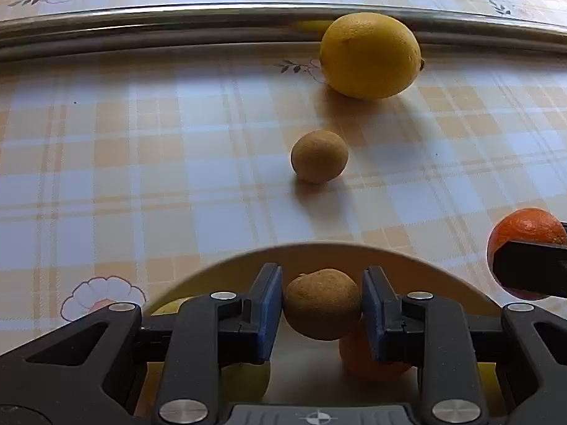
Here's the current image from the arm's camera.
grip width for the yellow fruit at x=371, y=55 - 61 mm
the yellow fruit at x=371, y=55–the small brown round fruit at x=322, y=304 distance - 169 mm
